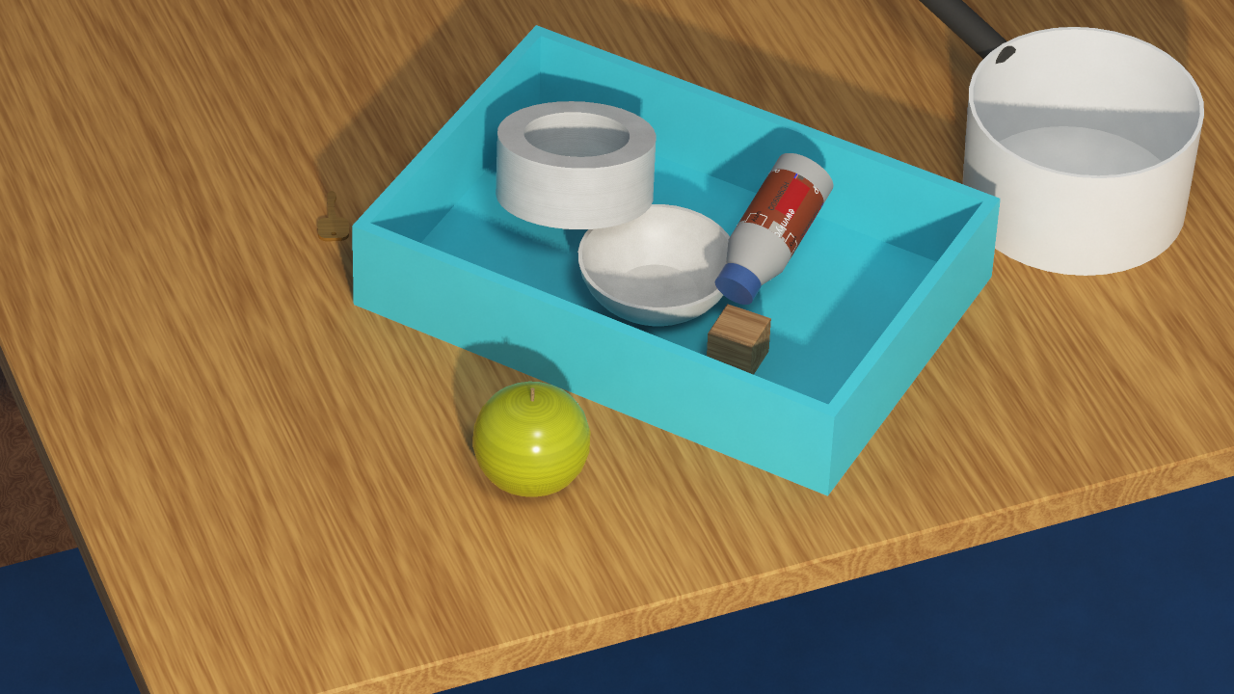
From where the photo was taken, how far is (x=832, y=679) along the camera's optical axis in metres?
4.21

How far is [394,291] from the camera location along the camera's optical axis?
10.451 feet

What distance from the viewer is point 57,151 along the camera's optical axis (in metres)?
3.33

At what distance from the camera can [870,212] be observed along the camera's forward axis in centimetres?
326.5

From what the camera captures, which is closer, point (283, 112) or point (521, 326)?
point (521, 326)

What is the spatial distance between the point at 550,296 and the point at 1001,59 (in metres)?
0.41

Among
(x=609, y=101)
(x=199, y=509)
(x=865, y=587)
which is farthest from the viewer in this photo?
(x=865, y=587)

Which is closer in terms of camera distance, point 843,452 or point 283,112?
point 843,452

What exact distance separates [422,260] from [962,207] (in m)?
0.39

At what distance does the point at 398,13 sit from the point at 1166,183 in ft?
2.04

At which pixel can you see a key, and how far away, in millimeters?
[333,223], 3275 millimeters

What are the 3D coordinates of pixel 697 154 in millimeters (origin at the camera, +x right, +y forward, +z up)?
(59, 3318, 141)

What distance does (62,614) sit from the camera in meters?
4.25

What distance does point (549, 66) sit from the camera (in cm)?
334.0

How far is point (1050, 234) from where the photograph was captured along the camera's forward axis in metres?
3.24

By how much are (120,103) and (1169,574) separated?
137.1 cm

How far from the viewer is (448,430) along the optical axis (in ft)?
10.25

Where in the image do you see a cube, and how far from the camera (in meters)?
(739, 338), 3.147 meters

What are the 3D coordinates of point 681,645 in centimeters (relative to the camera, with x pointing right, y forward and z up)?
(6.0, 424.0, -28.0)
